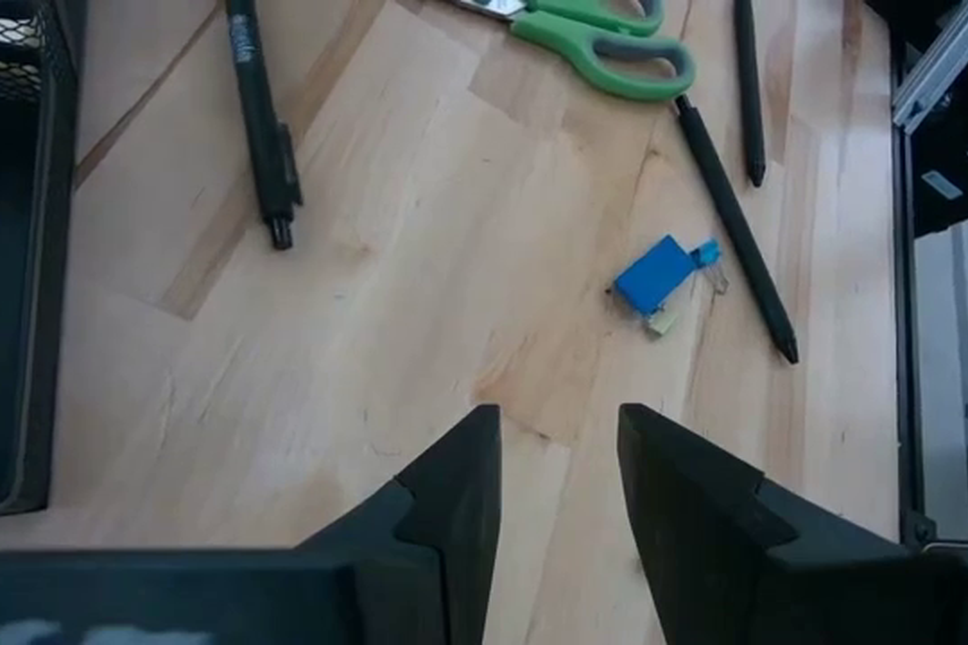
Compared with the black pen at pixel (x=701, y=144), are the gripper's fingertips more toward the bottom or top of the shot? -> bottom
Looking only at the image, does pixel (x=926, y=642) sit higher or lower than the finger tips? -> lower
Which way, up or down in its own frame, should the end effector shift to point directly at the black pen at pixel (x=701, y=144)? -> up
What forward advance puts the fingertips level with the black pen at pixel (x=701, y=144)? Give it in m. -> 0.211 meters
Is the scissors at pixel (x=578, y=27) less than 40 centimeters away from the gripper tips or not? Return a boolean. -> true
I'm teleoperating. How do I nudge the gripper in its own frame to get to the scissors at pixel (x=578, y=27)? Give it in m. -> right by 0.021 meters / up by 0.095 meters / forward by 0.204 meters
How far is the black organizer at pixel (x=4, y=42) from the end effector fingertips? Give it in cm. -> 16.8 centimeters
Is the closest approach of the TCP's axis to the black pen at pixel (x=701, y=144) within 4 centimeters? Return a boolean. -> false
